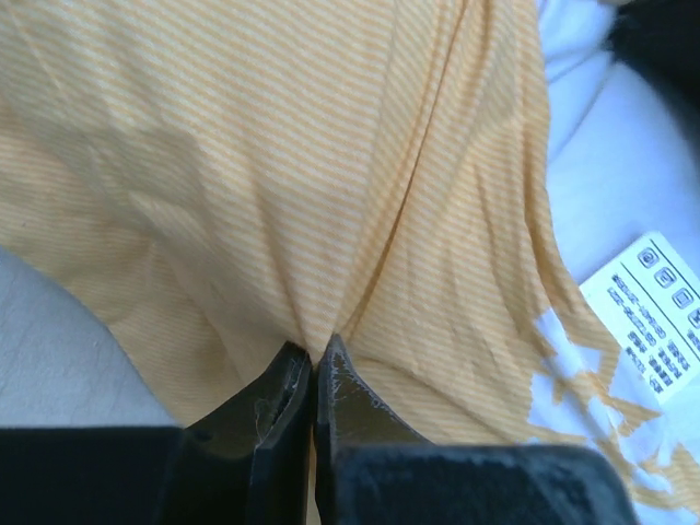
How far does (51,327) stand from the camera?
7.77 inches

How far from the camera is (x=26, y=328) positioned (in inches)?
7.57

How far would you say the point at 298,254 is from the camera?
0.114 m

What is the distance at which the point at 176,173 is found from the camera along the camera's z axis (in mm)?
108

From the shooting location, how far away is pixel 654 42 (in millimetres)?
167

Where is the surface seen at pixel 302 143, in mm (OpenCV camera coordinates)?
(-11, -28, 109)

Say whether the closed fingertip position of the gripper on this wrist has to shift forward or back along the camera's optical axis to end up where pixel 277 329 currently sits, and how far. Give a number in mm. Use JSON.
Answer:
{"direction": "back", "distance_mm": 24}

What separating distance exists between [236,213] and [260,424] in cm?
5.2

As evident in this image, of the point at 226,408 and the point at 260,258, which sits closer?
the point at 226,408

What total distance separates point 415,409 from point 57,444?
0.426ft

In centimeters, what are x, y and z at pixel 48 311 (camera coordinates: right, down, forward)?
(-12.9, 2.1, 19.7)

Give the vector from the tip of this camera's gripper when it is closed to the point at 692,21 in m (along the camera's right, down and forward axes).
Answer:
(0.119, -0.103, 0.002)

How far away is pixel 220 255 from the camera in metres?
0.115

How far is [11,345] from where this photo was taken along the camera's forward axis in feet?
0.622

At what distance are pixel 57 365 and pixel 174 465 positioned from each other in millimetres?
203

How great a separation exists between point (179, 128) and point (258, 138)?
0.017 m

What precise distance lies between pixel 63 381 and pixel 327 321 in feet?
0.488

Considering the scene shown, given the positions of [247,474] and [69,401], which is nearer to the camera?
[247,474]

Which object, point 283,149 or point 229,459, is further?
point 283,149

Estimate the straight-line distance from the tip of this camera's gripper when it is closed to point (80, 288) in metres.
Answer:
0.101

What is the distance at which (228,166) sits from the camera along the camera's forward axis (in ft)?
0.352

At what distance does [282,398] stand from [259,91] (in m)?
0.067

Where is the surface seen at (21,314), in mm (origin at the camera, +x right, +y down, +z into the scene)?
(-137, 22, 191)

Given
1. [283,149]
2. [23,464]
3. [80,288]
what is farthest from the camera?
[80,288]

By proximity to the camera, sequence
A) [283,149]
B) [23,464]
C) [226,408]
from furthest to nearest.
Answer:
[283,149] > [226,408] > [23,464]

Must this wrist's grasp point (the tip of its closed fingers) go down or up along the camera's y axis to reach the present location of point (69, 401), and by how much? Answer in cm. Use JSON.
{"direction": "down", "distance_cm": 3.4}

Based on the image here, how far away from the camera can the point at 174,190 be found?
110 millimetres
